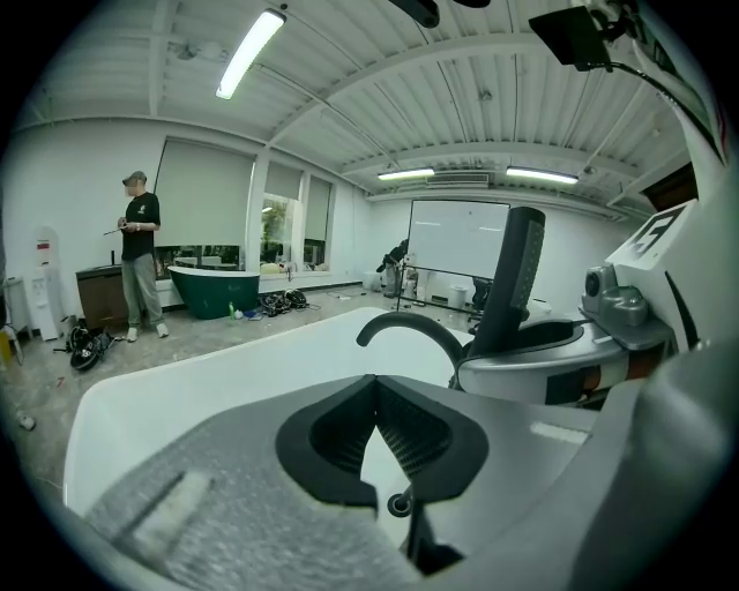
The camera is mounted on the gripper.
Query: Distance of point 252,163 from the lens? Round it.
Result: 2.1 m
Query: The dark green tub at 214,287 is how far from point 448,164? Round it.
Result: 4.1 m
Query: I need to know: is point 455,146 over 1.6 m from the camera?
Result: yes
